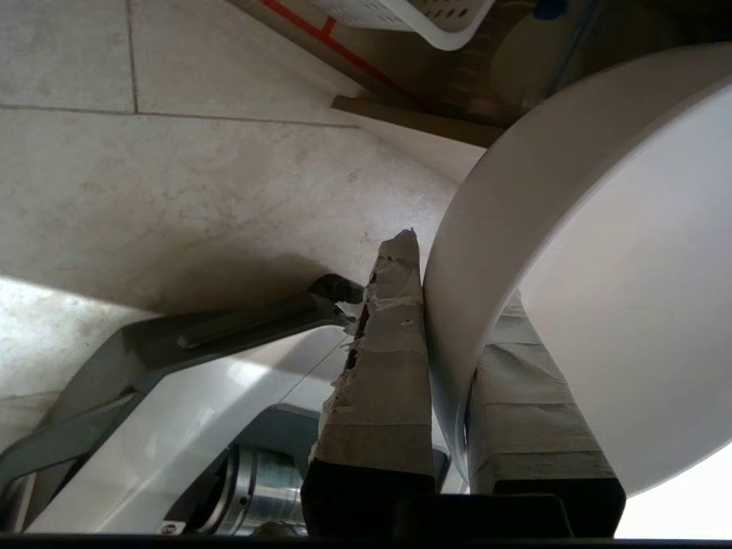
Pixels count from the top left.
Operator: Can you tell how far pixel (399, 148) is from the camera, in centimetres?
Robot: 67.6cm
Operator: which of pixel (318, 178) and pixel (382, 56) does the camera see from farther away
Robot: pixel (318, 178)
Operator: Am I right that pixel (106, 114) is closer to the camera than pixel (249, 196), or not? Return a boolean.
Robot: true
